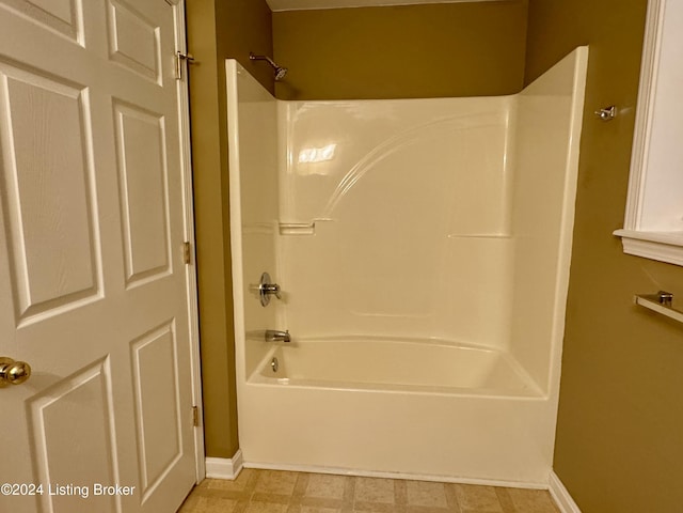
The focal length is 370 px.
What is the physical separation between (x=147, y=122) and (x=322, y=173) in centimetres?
119

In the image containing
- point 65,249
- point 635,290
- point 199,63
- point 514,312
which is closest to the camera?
point 65,249

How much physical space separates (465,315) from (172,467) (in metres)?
1.77

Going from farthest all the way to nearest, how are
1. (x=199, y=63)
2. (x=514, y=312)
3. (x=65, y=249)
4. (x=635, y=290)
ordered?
1. (x=514, y=312)
2. (x=199, y=63)
3. (x=635, y=290)
4. (x=65, y=249)

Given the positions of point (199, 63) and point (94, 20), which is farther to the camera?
point (199, 63)

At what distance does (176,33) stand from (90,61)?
0.54 m

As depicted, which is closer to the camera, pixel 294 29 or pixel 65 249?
pixel 65 249

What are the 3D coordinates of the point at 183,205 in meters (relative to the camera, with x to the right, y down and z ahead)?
(-0.66, -0.21, 1.55)

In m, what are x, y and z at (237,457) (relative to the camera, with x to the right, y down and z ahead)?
(-0.51, 0.98, 1.81)

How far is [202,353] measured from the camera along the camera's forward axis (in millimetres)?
1724

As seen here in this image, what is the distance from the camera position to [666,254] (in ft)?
3.37

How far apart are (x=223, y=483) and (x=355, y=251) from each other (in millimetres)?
1434

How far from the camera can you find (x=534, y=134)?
1.92 m

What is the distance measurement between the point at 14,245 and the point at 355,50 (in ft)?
6.88

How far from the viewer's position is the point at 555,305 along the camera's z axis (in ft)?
5.37

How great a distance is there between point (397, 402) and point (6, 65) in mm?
1723

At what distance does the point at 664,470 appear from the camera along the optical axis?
1050 mm

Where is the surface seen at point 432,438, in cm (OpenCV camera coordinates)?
(42, 84, 172)

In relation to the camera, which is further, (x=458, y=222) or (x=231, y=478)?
(x=458, y=222)

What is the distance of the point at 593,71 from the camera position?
1.41 meters

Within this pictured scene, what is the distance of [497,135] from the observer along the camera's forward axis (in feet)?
7.29

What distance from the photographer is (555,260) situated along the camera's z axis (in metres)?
1.64

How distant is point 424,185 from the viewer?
2326 millimetres
